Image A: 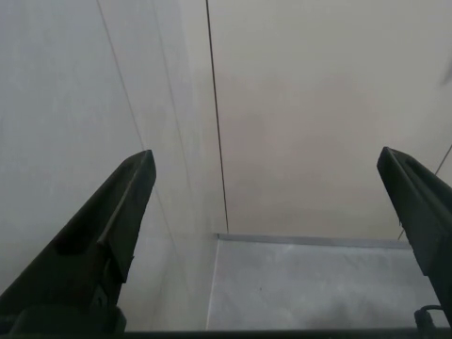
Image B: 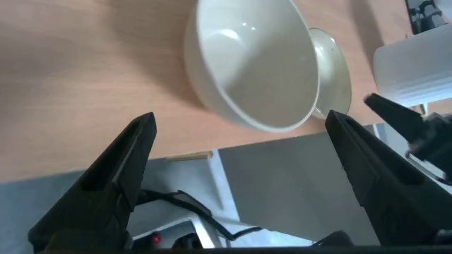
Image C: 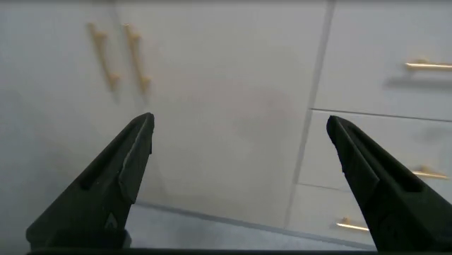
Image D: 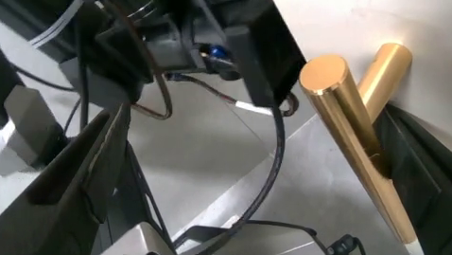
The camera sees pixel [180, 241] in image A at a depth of 46.4 centimetres.
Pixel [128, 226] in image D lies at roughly 55.2 centimetres from the camera.
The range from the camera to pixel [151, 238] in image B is 67.2 centimetres.
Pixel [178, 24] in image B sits 19.6 centimetres from the camera.
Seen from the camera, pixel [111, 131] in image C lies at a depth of 56.4 centimetres.
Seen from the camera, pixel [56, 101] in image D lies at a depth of 69.1 centimetres.
